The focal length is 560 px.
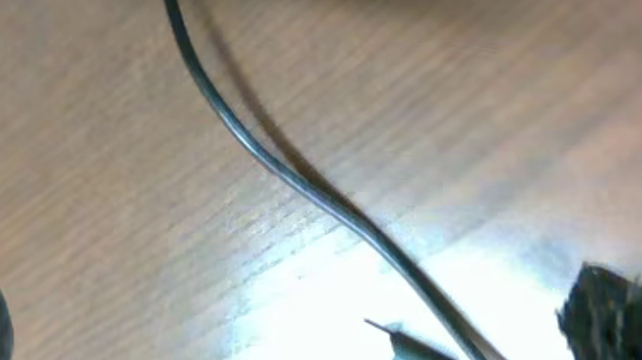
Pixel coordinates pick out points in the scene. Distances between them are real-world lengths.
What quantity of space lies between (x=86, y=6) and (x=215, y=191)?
84mm

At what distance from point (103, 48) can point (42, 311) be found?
0.367 feet

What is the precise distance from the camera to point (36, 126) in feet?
0.683

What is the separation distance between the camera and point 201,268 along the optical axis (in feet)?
0.703

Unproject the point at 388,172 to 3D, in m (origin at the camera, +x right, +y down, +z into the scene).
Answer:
(0.023, -0.003, 0.199)

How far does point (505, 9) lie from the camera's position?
0.183 m

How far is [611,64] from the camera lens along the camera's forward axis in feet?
0.604

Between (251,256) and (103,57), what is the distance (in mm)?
93

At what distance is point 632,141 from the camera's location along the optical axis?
7.45 inches

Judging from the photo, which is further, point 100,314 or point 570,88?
point 100,314

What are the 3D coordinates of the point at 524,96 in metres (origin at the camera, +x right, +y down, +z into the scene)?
(0.067, -0.028, 0.189)

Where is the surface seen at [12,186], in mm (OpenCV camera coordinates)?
(-124, 3, 215)

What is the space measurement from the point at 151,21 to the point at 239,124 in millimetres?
50

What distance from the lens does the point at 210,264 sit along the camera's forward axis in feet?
0.701

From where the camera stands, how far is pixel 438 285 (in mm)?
206

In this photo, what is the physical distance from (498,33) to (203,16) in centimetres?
10.1

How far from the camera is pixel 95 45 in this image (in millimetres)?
199

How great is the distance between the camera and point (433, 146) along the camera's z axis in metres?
0.196

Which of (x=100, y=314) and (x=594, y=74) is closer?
(x=594, y=74)

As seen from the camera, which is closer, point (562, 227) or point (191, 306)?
point (562, 227)
